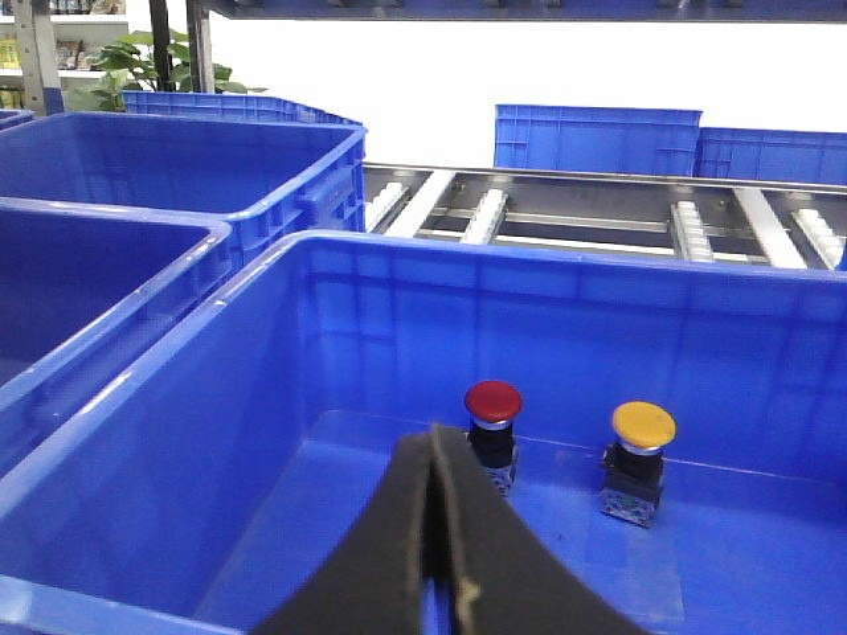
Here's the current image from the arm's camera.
> From the gripper camera's point of view, where exactly is the yellow button? Please answer with x, y, z in inches using the axes x right, y down, z forward.
[5.2, 2.9, 15.8]
